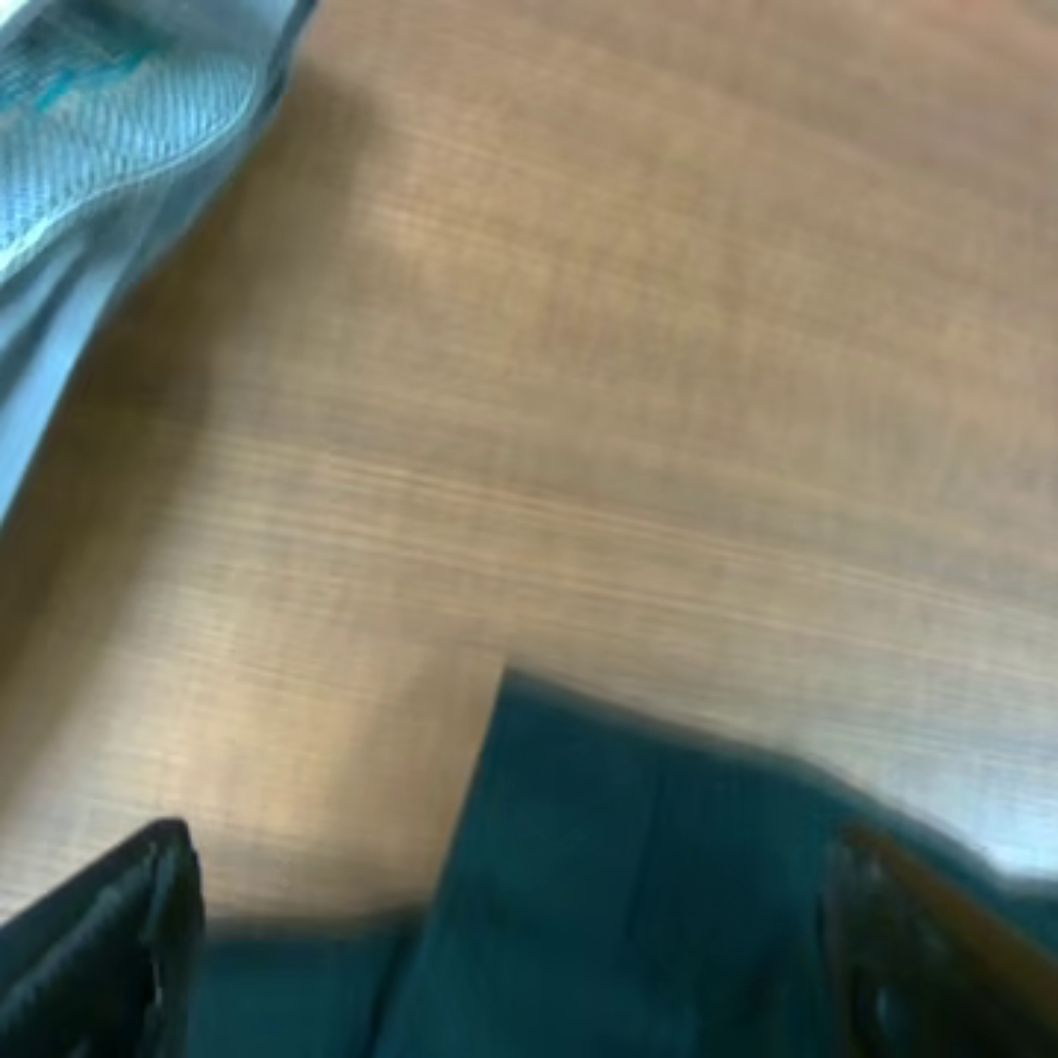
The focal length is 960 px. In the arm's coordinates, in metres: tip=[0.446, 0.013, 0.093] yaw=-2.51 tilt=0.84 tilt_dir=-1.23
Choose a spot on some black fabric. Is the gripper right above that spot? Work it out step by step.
Black fabric: at (665, 880)
Going straight down, the gripper lands at: (350, 865)
Gap right in the image ≈ 0.069 m
Gap up in the image ≈ -0.002 m
Image right, in the arm's axes = (cos(yaw), sin(yaw)) = (cos(-2.51), sin(-2.51)) = (-0.807, -0.590)
Image up, in the arm's axes = (-sin(yaw), cos(yaw)) = (0.590, -0.807)
Move = gap right × image right + gap up × image up = 0.069 × (-0.807, -0.590) + (-0.002) × (0.590, -0.807) = (-0.057, -0.039) m
Goal = tip + move = (0.446, 0.013) + (-0.057, -0.039) = (0.389, -0.026) m
Distance to move = √((-0.057)² + (-0.039)²) = 0.069 m
Lined up (within 0.02 m)? 0.069 ≥ 0.02, so no
